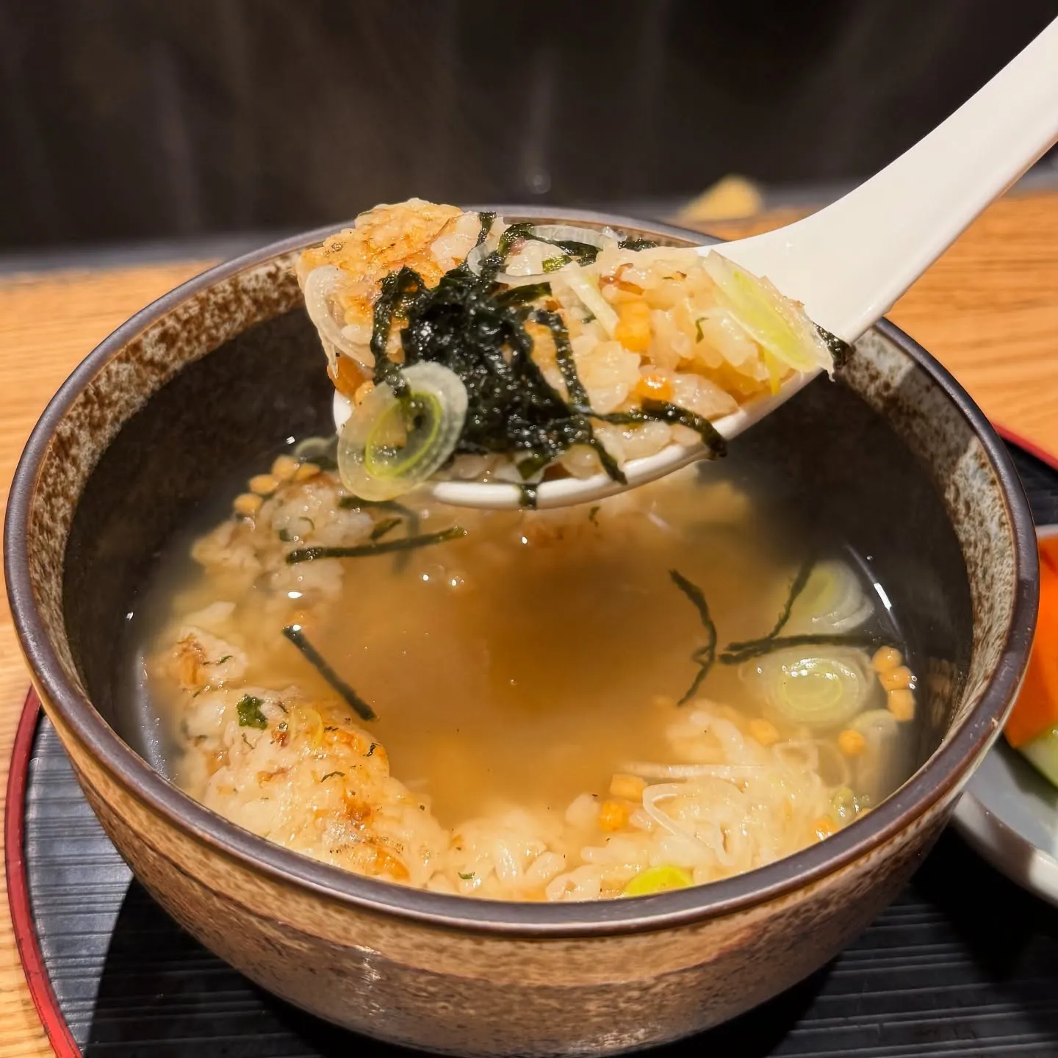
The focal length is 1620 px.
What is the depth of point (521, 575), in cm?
22.6
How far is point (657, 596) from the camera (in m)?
0.223
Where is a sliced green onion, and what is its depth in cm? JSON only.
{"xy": [402, 433], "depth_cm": 18.1}
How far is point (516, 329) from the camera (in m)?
0.180
